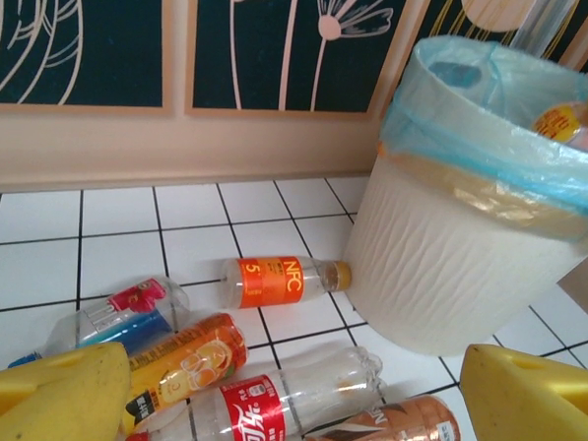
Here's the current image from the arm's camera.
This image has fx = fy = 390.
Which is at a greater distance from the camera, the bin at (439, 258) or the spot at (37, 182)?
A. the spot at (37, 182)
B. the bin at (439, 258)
A

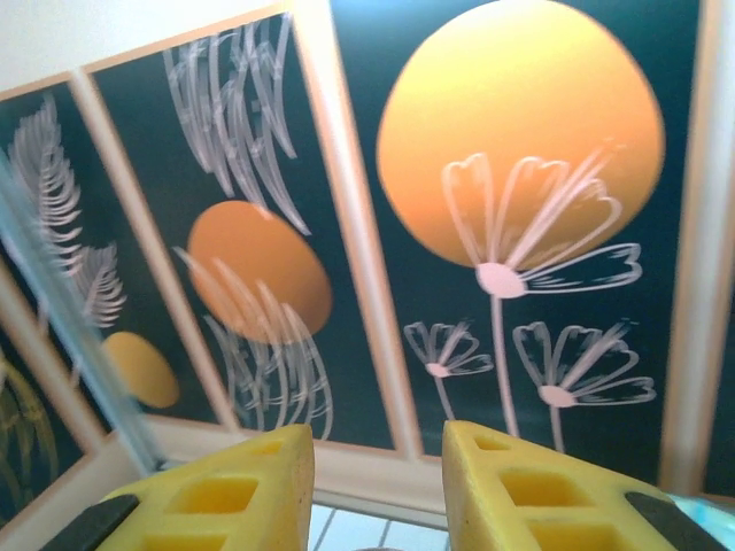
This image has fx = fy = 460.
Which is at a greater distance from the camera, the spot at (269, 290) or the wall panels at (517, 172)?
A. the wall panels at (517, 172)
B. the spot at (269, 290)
B

